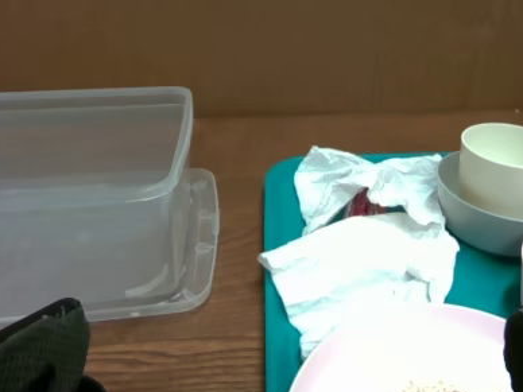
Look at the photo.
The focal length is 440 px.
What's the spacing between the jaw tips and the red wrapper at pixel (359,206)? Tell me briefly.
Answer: Around 301 millimetres to the red wrapper at pixel (359,206).
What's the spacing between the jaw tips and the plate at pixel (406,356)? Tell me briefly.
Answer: Around 209 millimetres to the plate at pixel (406,356).
